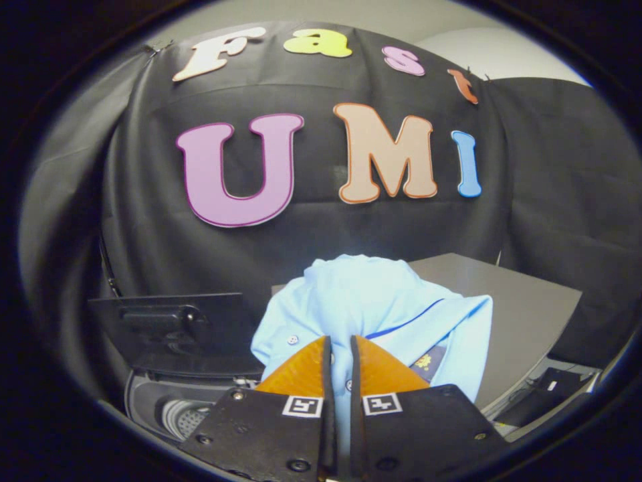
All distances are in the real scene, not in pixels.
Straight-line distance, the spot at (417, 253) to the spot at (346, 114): 0.493 m.
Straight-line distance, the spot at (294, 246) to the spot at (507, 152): 1.124 m.
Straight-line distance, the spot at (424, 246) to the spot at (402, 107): 0.498 m.
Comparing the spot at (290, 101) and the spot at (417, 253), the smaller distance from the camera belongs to the spot at (290, 101).
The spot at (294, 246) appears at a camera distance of 0.529 m.
